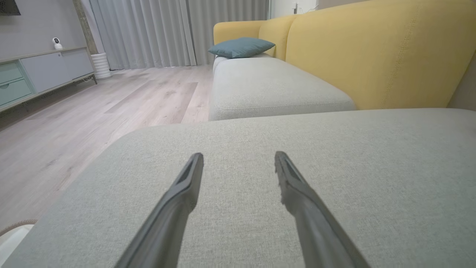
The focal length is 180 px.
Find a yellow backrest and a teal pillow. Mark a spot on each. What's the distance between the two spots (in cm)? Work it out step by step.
Yellow backrest: at (389, 48), depth: about 57.1 cm
Teal pillow: at (245, 47), depth: about 160.4 cm
Offset in the image plane: about 68.8 cm
Depth offset = 160.4 - 57.1 = 103.3 cm
Distance = sqrt(offset in the image plane^2 + depth offset^2) = sqrt(68.8^2 + 103.3^2) = 124.1 cm
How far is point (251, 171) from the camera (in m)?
0.288
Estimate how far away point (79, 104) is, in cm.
180.3
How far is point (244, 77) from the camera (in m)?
0.887
